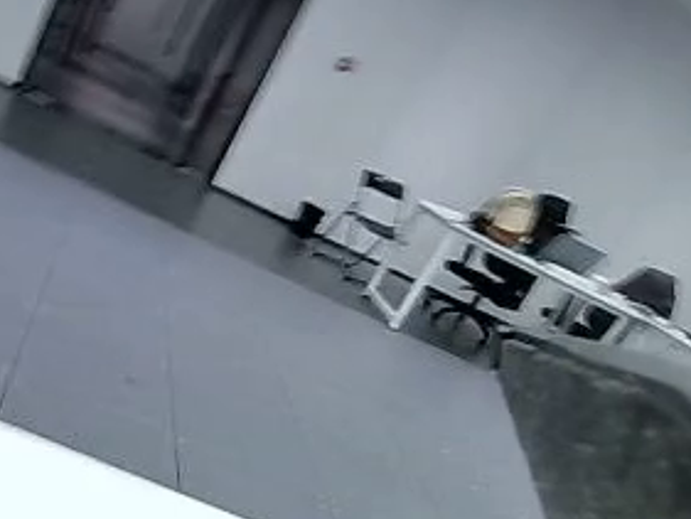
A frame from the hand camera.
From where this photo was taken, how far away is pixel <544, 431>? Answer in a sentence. The depth is 9.7 cm.
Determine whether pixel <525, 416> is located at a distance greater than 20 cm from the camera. nope
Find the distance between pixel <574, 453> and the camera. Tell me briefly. Around 9.1 cm.
